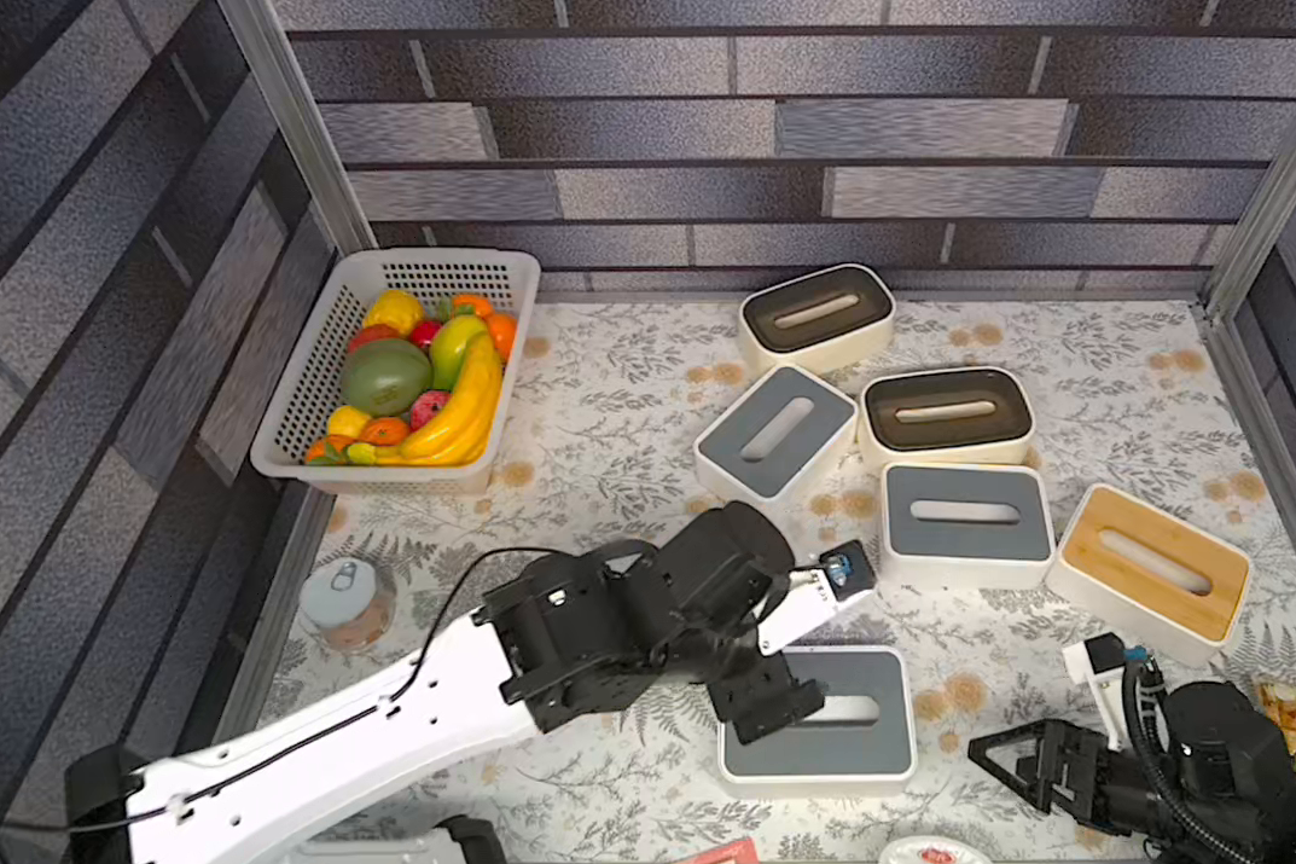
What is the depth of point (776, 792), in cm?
81.9
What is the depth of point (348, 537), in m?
0.999
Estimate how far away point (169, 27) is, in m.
0.830
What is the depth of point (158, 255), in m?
0.814
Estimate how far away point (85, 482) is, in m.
0.722
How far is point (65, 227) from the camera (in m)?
0.698
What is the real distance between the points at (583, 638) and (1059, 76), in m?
0.869
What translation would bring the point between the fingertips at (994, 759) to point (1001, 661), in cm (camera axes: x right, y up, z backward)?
5.1, 3.2, -16.0
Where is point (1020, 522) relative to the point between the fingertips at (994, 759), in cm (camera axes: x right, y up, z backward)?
8.5, 16.7, -21.3
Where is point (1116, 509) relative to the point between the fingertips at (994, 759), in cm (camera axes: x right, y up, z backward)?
18.9, 18.2, -20.9
